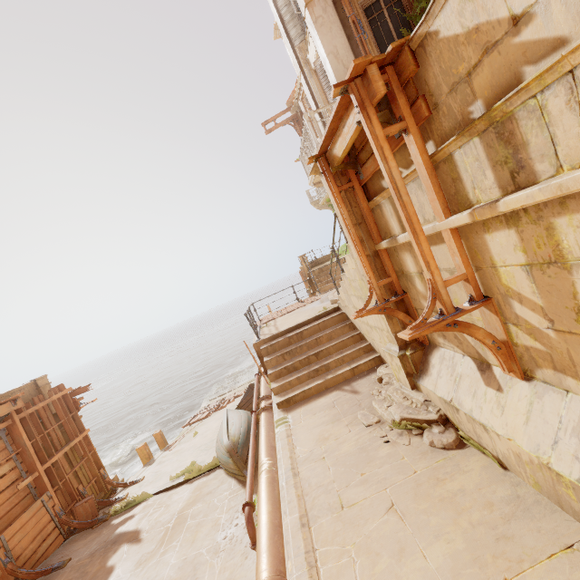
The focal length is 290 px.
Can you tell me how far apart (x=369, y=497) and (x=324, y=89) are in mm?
11375

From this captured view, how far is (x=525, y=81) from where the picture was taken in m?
1.96

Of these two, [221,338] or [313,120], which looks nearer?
[313,120]

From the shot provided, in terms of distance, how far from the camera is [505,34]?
1.96 metres

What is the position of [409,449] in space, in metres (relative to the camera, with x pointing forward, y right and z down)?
(4.18, 1.72, 2.31)

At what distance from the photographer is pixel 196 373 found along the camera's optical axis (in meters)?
45.9

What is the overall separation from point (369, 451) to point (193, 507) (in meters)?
6.27

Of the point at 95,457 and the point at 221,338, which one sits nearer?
the point at 95,457

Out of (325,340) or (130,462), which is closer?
(325,340)

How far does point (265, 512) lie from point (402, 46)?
6.84 meters

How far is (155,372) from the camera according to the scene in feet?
217

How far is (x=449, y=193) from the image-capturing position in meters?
2.98

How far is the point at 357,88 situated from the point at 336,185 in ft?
5.89

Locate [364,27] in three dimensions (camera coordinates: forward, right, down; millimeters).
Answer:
(8305, 2141, -7513)

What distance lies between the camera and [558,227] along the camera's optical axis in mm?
2100

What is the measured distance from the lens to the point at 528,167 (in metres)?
2.12

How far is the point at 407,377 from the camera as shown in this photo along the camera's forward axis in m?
5.00

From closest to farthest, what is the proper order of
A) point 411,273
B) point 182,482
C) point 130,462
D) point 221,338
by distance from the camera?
point 411,273, point 182,482, point 130,462, point 221,338

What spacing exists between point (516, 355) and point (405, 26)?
9.77m

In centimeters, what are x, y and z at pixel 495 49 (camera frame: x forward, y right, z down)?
(205, 145, -170)

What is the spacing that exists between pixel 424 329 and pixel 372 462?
249 cm

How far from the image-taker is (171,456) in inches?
538

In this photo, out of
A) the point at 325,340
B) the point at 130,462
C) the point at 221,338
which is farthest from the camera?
the point at 221,338
